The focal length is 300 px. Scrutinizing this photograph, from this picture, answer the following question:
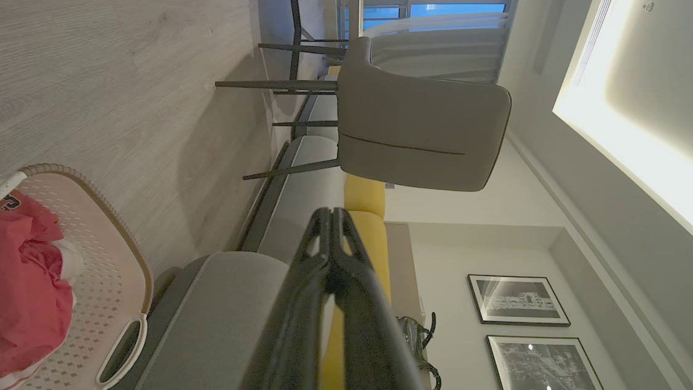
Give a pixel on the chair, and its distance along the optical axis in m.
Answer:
(420, 127), 0.968 m

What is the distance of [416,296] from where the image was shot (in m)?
2.168

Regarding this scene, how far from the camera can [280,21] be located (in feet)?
5.194

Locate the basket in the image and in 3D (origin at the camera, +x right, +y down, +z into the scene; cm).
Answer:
[113, 262], at (-37.0, 10.7, 46.2)

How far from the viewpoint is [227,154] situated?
106.1 centimetres

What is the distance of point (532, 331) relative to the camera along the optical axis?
216.1 centimetres

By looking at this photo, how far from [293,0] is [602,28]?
8.419ft

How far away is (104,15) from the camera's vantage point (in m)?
0.524

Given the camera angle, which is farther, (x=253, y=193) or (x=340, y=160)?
(x=253, y=193)

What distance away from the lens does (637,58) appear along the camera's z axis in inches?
81.21

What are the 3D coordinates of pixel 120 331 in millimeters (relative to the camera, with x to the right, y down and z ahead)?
(-345, 210, 448)

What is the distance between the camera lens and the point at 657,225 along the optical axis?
6.565 ft

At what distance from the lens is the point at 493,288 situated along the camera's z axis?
2424 millimetres

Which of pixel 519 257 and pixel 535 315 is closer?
pixel 535 315

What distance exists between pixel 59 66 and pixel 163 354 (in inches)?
20.88

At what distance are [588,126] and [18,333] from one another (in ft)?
11.222

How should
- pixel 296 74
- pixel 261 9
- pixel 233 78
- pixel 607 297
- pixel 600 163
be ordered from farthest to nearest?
pixel 600 163, pixel 607 297, pixel 296 74, pixel 261 9, pixel 233 78

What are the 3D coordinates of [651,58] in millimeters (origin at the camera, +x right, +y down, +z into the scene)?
(2097, -935, 1954)

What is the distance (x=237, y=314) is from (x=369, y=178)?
70.8cm
